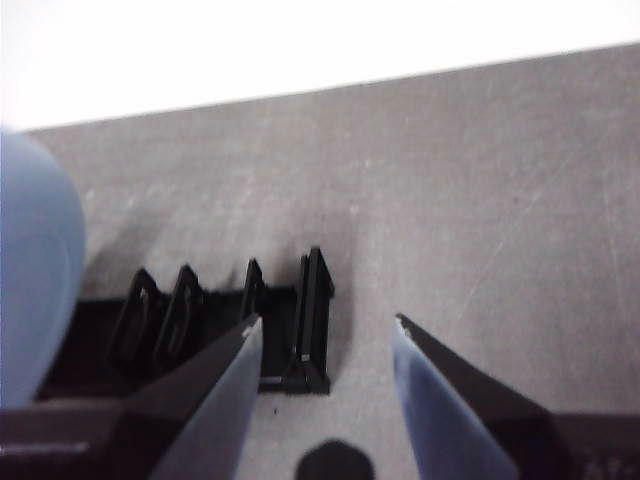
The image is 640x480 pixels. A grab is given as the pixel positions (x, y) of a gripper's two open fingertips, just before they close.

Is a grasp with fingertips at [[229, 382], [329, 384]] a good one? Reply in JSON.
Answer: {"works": false, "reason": "off_balance"}

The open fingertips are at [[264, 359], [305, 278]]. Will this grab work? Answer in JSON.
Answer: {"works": false, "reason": "finger_hits_object"}

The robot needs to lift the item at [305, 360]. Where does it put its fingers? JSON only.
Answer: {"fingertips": [[241, 319], [332, 314]]}

